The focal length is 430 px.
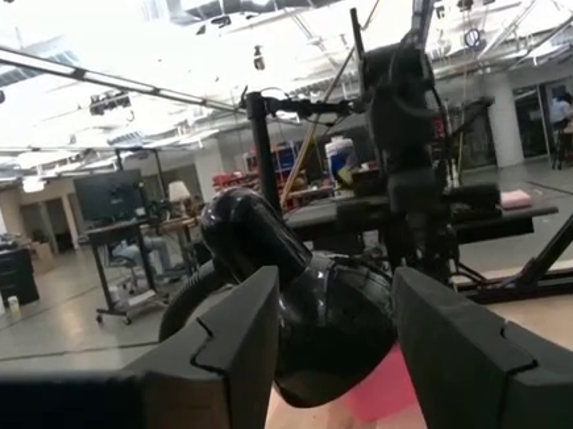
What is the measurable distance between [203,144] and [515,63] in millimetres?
3882

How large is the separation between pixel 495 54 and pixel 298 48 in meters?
2.313

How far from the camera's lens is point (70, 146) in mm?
5342

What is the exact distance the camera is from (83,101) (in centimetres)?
524.0

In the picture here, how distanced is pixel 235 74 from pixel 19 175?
9.707ft

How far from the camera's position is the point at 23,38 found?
12.747 feet

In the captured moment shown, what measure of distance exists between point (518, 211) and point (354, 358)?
3.002ft

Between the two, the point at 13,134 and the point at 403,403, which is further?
the point at 13,134

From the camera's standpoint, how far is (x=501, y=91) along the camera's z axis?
16.161 ft

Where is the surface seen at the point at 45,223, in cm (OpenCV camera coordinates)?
(-306.1, 10.9, 548.0)

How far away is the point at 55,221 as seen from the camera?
18.054 ft

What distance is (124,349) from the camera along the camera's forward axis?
3.131 meters

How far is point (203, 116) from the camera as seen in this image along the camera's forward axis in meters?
5.397

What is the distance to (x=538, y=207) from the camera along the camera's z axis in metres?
1.033

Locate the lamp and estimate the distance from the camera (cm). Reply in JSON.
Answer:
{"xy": [295, 286], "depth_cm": 31.1}

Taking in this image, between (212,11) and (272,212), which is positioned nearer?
(272,212)

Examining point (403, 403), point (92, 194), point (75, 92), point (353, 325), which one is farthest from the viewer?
point (75, 92)

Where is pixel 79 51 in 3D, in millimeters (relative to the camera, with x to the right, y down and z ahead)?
(-2022, -1593, 4190)
